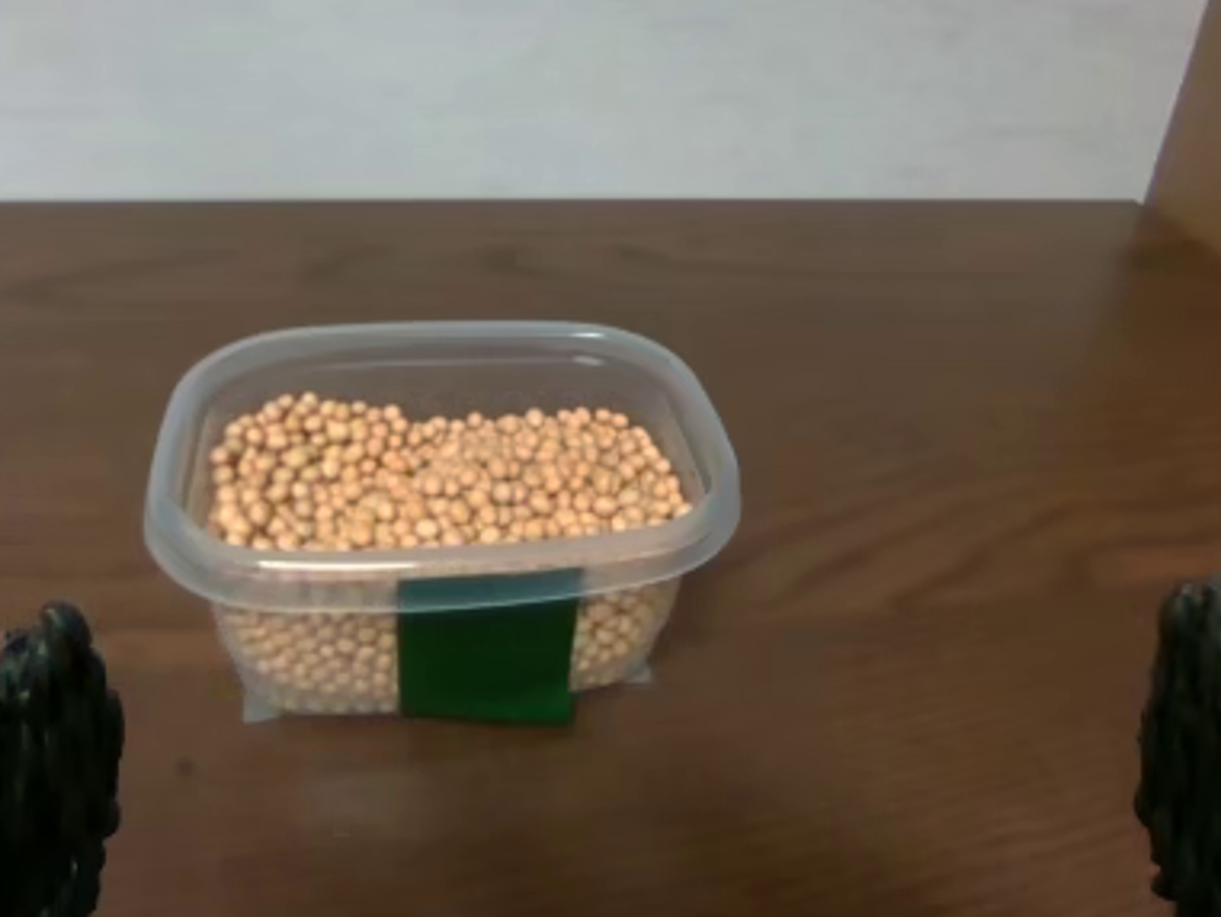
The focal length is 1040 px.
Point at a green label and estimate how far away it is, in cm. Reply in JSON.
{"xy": [479, 655], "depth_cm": 27.3}
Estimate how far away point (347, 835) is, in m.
0.26
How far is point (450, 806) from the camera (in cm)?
27.1
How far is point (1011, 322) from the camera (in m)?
0.54
